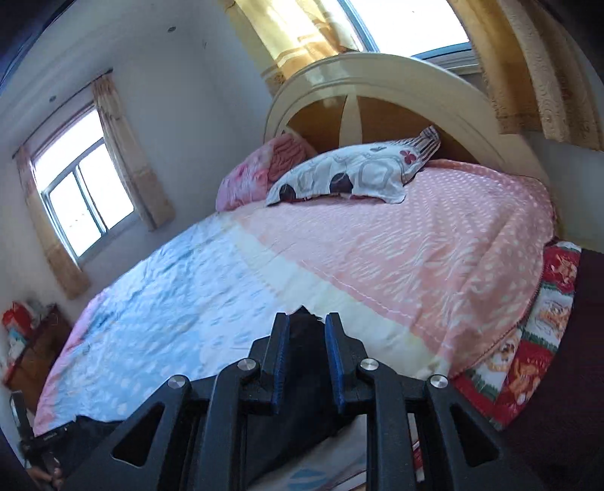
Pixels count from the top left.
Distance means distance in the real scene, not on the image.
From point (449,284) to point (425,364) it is 8 cm.
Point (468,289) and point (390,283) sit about 9 cm from each other.
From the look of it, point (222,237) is 85 cm from the camera.
